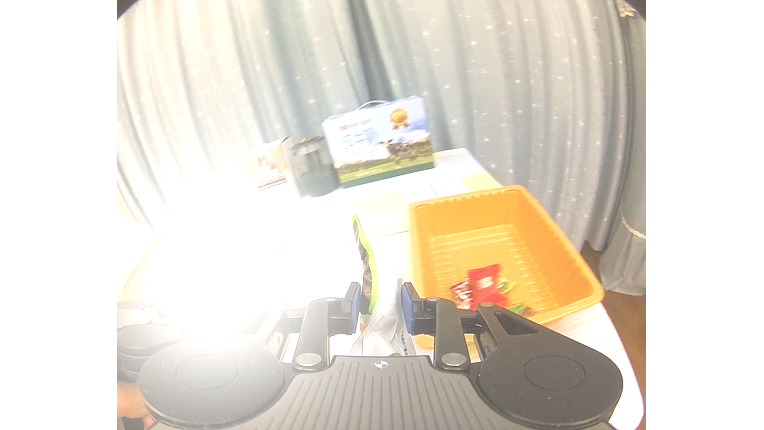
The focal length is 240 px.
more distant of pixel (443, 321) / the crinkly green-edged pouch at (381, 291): The crinkly green-edged pouch at (381, 291).
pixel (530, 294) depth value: 0.29 m.
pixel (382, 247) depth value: 0.15 m.
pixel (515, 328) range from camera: 0.07 m.
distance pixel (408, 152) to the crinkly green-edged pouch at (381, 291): 0.58 m.
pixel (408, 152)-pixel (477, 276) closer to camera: Pixel (477, 276).
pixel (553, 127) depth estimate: 0.81 m.
